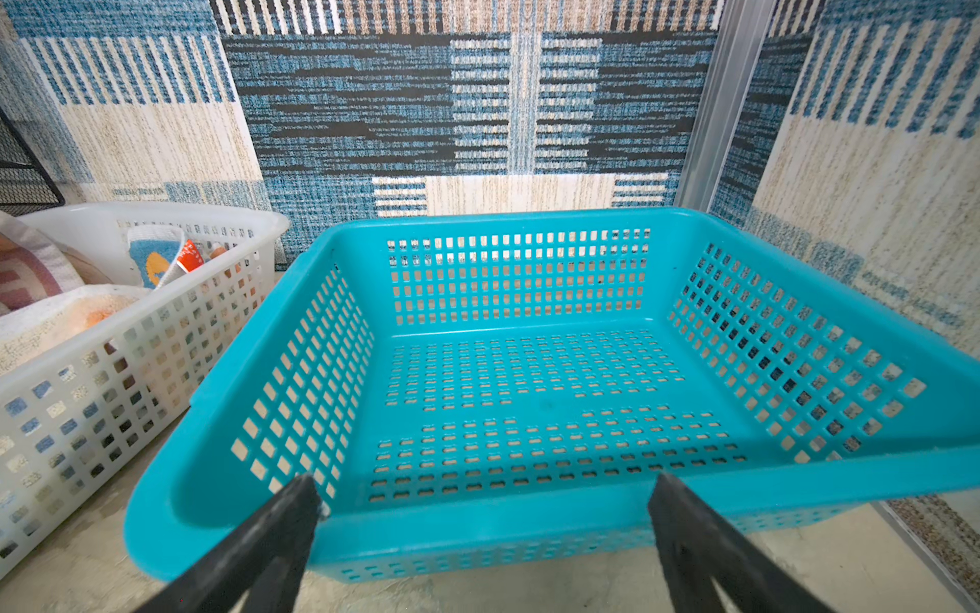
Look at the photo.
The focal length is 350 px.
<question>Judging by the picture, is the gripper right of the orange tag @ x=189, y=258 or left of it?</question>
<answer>Right</answer>
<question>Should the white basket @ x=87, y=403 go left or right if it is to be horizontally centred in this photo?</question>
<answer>Right</answer>
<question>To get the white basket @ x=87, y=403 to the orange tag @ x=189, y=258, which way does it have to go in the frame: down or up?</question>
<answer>Up</answer>
